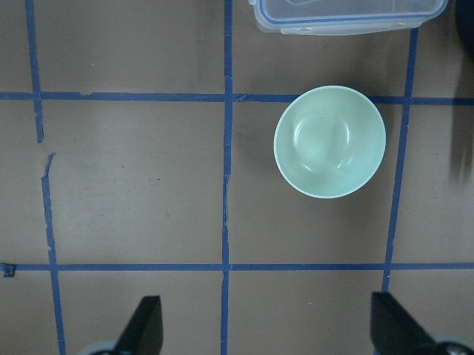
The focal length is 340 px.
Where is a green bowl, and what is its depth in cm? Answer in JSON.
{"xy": [329, 133], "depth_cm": 46.2}
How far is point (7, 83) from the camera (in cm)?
44.0
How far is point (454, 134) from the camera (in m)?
0.47
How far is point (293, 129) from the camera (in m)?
0.46
